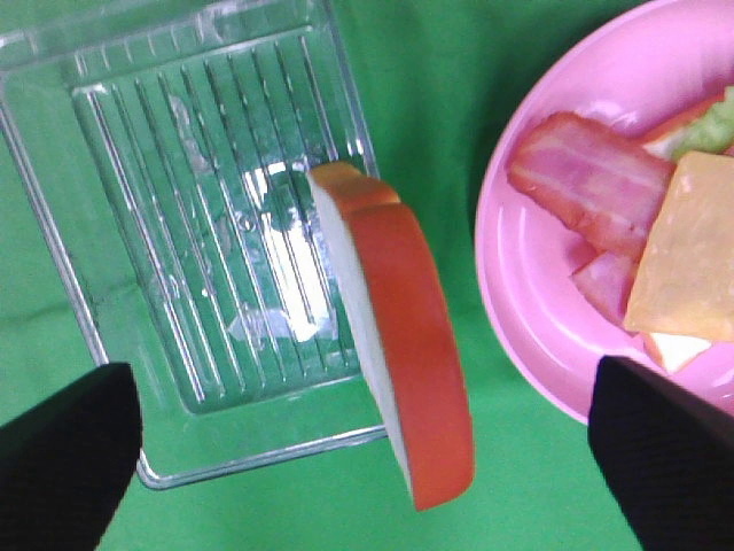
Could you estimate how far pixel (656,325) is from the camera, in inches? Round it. Pixel (656,325) sits about 10 in away.
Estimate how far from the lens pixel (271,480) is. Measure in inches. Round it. Close to 12 in.
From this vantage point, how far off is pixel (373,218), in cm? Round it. Close to 16 cm.
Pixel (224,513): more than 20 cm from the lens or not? Yes
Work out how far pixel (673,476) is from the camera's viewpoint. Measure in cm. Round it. Depth: 9 cm.
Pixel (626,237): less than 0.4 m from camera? Yes
